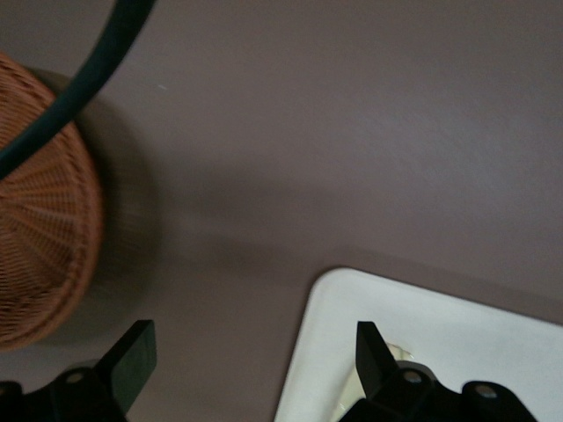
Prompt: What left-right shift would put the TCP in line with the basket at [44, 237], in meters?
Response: left by 0.233 meters

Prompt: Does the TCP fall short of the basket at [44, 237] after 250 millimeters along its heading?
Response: no

